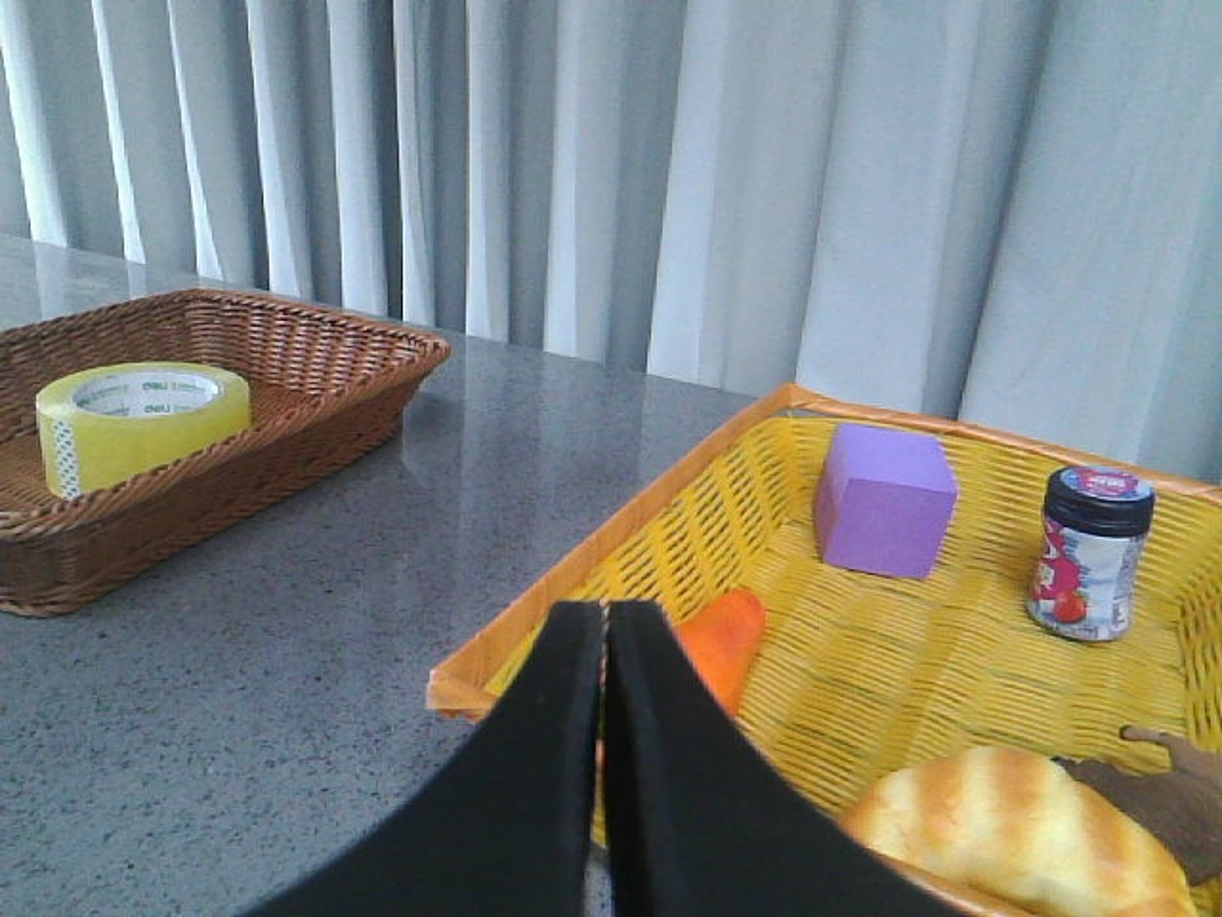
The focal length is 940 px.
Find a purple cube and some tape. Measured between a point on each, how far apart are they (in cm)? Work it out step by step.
Purple cube: pixel (884, 495), depth: about 49.4 cm
Tape: pixel (117, 421), depth: about 52.4 cm
Gap across the image: about 41.8 cm
Depth gap = 52.4 - 49.4 = 3.0 cm
Total distance = sqrt(gap across the image^2 + depth gap^2) = sqrt(41.8^2 + 3.0^2) = 41.9 cm
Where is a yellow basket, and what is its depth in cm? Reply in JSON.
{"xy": [881, 673], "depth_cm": 44.0}
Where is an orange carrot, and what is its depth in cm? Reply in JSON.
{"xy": [718, 639], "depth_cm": 39.4}
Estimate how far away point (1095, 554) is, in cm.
45.6
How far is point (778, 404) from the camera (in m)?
0.586
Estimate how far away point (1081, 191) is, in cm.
65.3
